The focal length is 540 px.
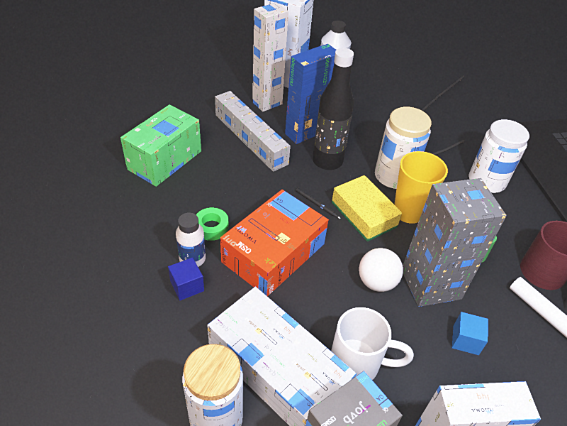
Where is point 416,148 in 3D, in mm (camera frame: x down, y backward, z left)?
(-111, -925, -228)

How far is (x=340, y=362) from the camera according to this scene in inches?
27.22

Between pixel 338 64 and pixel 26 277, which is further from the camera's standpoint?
pixel 338 64

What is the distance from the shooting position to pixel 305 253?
33.73 inches

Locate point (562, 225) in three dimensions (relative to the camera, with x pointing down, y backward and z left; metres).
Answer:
(0.020, -0.855, -0.442)

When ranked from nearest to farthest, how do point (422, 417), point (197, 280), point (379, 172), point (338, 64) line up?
point (422, 417)
point (197, 280)
point (338, 64)
point (379, 172)

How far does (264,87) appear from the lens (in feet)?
3.590

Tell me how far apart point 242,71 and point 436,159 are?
539 mm

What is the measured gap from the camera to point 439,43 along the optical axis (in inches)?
54.07

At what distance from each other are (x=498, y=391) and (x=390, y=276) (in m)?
0.269

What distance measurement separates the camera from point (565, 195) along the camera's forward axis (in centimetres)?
100.0

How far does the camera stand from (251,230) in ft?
2.728

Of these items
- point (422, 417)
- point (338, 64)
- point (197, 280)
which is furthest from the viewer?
point (338, 64)

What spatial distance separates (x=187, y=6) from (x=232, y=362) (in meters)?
1.111

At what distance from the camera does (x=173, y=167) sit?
0.987 meters

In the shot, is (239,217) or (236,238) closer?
(236,238)

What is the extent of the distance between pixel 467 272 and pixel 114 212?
0.580 meters

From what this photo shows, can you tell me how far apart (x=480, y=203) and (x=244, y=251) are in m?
0.339

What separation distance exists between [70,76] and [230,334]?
77.2 cm

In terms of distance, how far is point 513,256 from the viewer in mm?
908

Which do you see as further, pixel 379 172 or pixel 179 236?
pixel 379 172

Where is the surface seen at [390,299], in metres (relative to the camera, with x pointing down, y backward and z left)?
(0.133, -0.835, -0.165)

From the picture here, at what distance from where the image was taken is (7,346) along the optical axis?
745 millimetres
